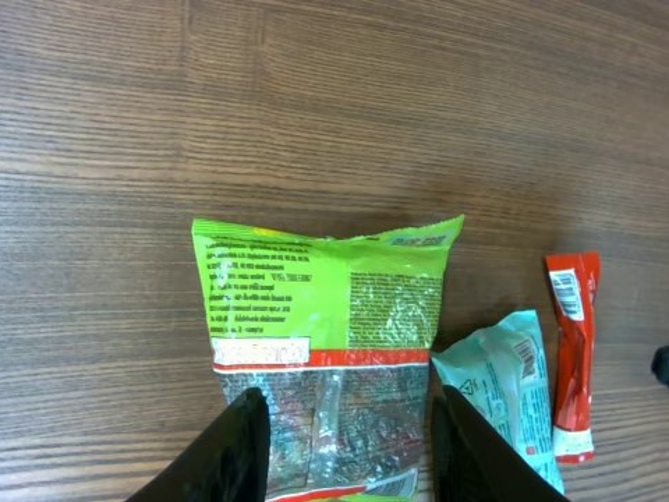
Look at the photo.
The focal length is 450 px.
<question>Could you figure out which of pixel (x=117, y=75) and pixel (x=606, y=350) is farther away? Tell me briefly.</question>
<answer>Pixel (x=606, y=350) sits farther back.</answer>
<question>Distance between pixel (x=39, y=31) and pixel (x=637, y=98) please
Roughly is fine. Tell me briefly.</question>
<answer>I'd say 37 centimeters.</answer>
<question>i need the depth for pixel (x=501, y=343)
Roughly is fine. Tell me briefly.</question>
<answer>Roughly 27 centimeters.</answer>
<question>What's the distance to pixel (x=195, y=248) from the camera position? Roughly is fine. Tell me briefly.</question>
<answer>About 21 centimeters from the camera.</answer>
